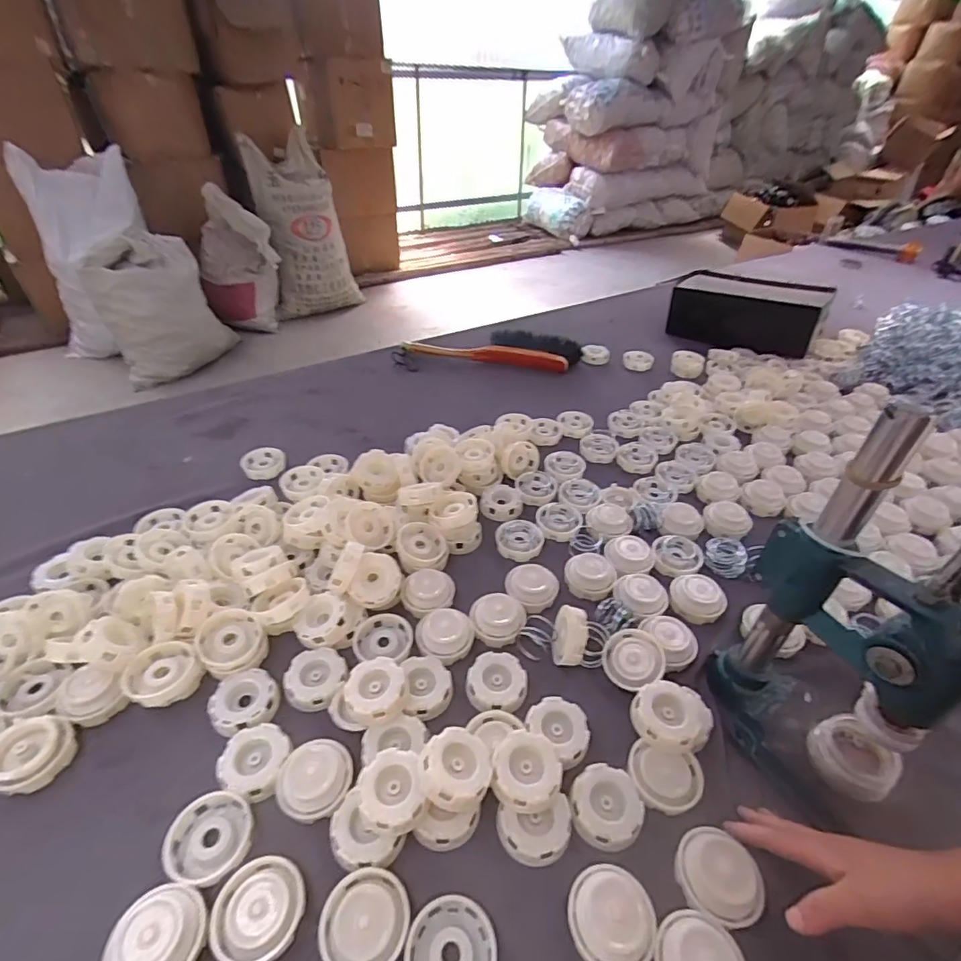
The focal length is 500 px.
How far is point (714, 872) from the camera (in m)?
0.395
